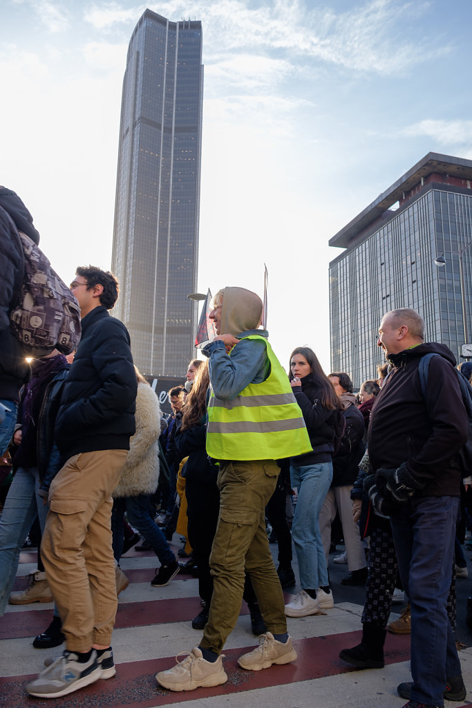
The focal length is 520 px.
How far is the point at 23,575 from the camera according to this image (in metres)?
5.05

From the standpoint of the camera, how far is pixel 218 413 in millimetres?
3023

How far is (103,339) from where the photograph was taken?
9.91ft

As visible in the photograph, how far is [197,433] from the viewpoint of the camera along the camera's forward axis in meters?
4.08

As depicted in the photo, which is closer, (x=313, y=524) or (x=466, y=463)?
(x=466, y=463)

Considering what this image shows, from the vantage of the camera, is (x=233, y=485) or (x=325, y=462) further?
(x=325, y=462)

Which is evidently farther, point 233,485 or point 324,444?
point 324,444

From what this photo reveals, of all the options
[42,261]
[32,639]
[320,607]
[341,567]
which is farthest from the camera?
[341,567]

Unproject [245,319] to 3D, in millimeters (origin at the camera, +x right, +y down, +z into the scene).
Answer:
(60, -212, 3205)

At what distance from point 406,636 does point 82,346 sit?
2927 millimetres

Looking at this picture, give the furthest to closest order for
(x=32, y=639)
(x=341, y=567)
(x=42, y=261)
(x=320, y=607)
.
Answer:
(x=341, y=567)
(x=320, y=607)
(x=32, y=639)
(x=42, y=261)

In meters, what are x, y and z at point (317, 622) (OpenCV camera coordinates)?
(0.60, 1.96, 3.79)

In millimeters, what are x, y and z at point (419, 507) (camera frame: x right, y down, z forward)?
(948, 796, 2680)

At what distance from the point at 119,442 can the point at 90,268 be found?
3.90ft

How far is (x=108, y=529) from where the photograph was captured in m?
2.96

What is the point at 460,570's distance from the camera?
5609 mm

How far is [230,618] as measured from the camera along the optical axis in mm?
2682

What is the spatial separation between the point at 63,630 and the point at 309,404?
2.60 meters

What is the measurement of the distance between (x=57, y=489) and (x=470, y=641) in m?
3.01

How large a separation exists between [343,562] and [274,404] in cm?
418

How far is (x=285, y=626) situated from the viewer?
296 cm

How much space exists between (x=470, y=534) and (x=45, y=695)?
7.71 metres

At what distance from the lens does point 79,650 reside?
8.45ft
